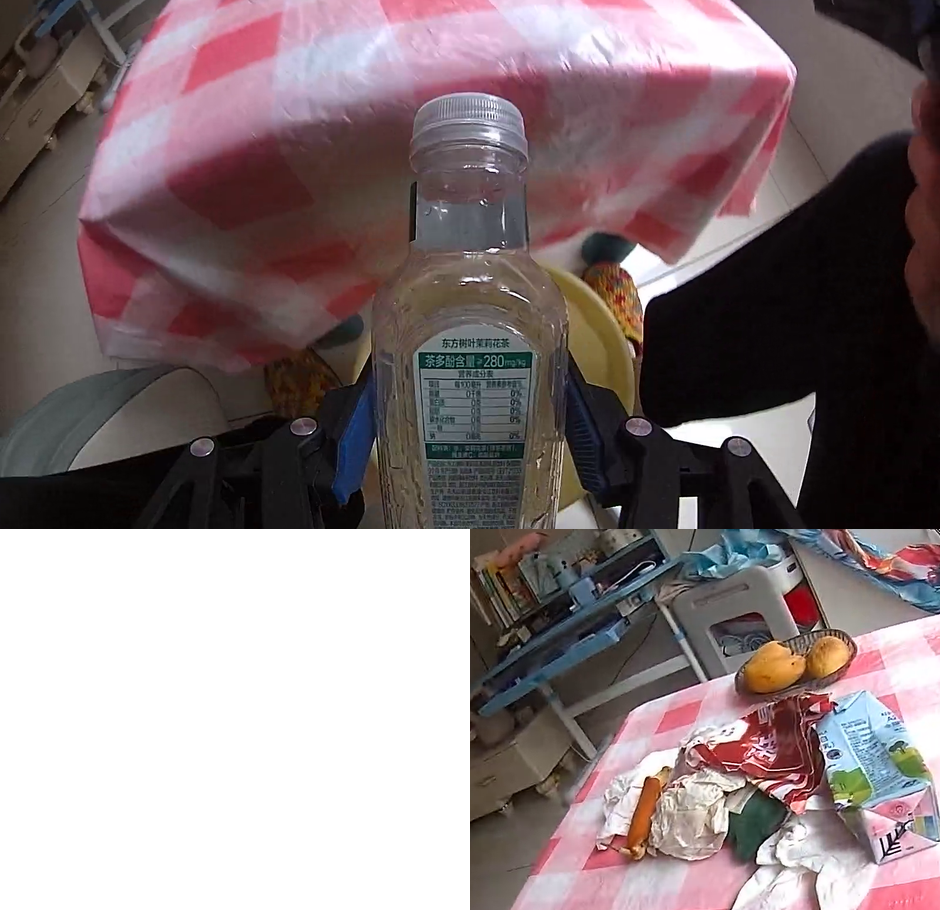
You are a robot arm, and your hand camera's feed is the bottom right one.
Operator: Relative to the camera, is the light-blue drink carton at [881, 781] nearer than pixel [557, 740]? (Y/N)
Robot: Y
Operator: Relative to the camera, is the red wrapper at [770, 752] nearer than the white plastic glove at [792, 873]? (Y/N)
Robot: N
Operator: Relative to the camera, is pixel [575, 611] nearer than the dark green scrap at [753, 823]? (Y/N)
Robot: N
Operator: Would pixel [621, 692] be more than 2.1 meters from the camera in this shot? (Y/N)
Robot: N
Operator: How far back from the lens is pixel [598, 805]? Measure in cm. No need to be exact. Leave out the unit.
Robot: 45
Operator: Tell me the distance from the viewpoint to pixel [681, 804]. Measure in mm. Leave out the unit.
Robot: 302
